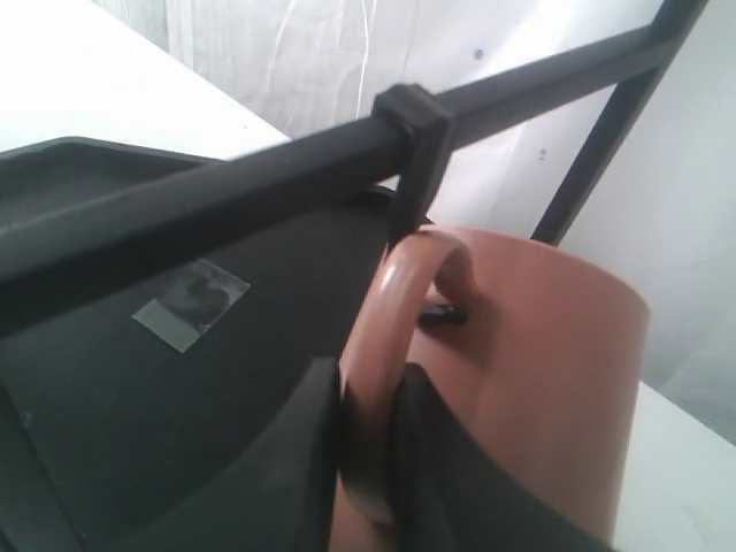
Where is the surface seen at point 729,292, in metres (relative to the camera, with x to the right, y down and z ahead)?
(0.318, 0.036, 0.501)

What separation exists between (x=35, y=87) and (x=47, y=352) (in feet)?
1.661

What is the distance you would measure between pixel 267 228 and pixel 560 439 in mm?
83

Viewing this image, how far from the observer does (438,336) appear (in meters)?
0.143

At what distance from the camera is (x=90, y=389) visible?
22.4 centimetres

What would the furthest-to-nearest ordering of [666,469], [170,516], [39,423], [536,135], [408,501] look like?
[536,135] → [666,469] → [39,423] → [408,501] → [170,516]

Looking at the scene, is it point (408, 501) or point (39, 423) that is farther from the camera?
point (39, 423)

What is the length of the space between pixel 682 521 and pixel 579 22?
0.394m

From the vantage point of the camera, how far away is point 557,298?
146 mm

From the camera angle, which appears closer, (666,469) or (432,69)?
(666,469)

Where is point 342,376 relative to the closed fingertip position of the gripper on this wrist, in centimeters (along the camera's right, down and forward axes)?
(-0.4, -0.8, -1.1)

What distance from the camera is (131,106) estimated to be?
0.634 meters

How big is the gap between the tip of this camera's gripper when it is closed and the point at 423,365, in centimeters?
2.5

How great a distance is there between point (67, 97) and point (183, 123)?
0.127m

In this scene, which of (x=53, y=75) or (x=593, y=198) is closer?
(x=593, y=198)

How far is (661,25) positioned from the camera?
7.68 inches

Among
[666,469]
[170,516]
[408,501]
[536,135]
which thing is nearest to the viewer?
[170,516]

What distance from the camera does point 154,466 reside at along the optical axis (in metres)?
0.206

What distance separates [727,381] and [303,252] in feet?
1.517

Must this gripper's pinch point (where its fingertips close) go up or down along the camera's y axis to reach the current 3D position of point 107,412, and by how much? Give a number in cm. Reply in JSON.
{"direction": "down", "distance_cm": 3.0}

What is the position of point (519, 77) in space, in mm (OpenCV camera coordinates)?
(38, -44, 143)

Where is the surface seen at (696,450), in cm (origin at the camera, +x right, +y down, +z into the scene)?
(26.4, 15.9, 45.9)

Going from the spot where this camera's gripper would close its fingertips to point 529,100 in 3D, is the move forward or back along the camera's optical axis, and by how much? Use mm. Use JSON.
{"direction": "forward", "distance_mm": 23}

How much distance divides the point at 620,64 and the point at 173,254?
151mm

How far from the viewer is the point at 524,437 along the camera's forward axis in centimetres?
12.8

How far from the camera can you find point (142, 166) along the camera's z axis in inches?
12.40

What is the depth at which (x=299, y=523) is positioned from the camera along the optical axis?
63 millimetres
